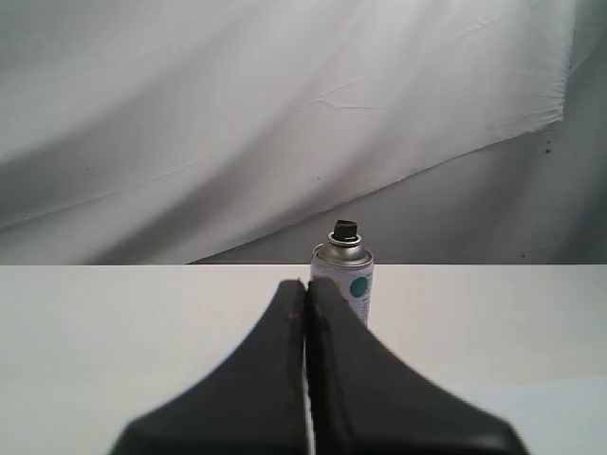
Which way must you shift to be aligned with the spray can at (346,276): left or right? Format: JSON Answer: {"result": "right"}
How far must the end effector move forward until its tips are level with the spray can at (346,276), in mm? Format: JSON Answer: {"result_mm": 268}
